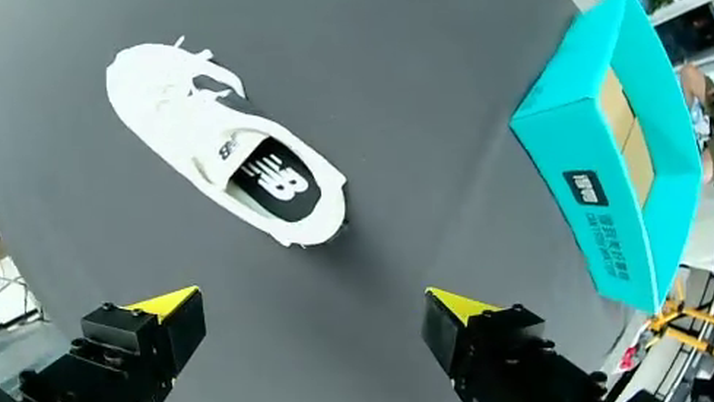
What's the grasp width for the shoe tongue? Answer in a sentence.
It's about 1.8 inches across.

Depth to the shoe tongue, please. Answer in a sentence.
I'd estimate 8.8 inches.

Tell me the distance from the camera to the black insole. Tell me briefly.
Depth: 10.9 inches.

